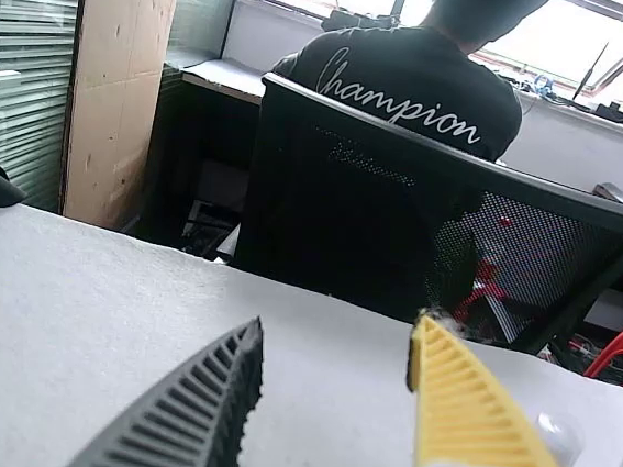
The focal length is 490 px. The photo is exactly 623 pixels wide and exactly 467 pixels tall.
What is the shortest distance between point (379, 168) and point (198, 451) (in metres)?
0.437

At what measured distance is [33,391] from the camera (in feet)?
1.005

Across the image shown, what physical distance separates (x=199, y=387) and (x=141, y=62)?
1.261 meters

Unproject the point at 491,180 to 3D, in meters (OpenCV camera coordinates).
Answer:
(0.168, -0.049, 0.464)

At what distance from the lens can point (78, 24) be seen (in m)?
0.893

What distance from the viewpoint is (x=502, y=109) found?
2.733 ft

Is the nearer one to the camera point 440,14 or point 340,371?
point 340,371

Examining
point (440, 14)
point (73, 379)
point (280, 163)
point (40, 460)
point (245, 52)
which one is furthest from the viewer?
point (245, 52)

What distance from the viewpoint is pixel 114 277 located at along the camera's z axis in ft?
1.428

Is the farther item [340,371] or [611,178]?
[611,178]

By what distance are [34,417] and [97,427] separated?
1.42 inches

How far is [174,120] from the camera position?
5.441ft

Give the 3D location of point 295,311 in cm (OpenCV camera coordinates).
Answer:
(-1.6, 7.5, 47.4)

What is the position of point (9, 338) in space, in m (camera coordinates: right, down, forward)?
(-0.206, 0.072, 0.338)

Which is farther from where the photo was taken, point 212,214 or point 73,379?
point 212,214

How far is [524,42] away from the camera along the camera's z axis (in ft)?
7.803

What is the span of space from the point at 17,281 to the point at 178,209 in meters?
1.696

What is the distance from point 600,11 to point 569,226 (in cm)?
226.8

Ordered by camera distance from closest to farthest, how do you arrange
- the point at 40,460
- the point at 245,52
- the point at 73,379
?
the point at 40,460
the point at 73,379
the point at 245,52

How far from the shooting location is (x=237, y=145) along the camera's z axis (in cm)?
201.8

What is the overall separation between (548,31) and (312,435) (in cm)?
253.7

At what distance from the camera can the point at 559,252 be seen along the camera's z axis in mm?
546

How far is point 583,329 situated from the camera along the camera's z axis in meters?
2.166
